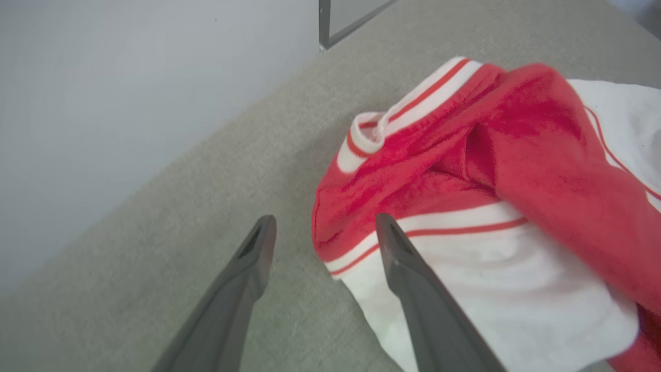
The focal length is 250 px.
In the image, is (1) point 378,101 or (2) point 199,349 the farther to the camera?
(1) point 378,101

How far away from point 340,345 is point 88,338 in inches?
6.42

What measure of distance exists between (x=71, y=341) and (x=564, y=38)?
0.542 metres

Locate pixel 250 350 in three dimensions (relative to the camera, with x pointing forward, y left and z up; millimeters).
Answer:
(154, 48, -106)

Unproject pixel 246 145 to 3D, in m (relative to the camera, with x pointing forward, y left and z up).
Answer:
(0.208, 0.068, 0.027)

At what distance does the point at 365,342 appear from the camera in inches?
6.20

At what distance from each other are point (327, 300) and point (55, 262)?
196mm

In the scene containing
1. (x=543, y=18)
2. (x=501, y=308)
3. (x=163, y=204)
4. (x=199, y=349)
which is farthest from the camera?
(x=543, y=18)

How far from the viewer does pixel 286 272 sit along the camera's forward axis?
6.76 inches

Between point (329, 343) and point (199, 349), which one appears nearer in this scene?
point (199, 349)

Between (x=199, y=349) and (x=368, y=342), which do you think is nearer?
(x=199, y=349)

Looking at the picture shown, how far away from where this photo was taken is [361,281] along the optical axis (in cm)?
16.8

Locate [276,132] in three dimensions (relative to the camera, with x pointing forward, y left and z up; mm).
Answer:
(214, 44, 39)

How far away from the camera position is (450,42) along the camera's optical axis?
26.5cm

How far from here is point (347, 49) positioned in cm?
25.0

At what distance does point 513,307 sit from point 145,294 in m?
0.236

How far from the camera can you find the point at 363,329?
0.160 m

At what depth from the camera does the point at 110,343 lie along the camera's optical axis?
0.506 feet

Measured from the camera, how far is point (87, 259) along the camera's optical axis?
173 mm

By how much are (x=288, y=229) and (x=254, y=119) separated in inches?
3.95

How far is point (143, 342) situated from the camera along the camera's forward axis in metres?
0.155

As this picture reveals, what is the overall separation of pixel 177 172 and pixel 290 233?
4.09 inches

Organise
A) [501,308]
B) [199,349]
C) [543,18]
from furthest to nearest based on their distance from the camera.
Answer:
1. [543,18]
2. [501,308]
3. [199,349]
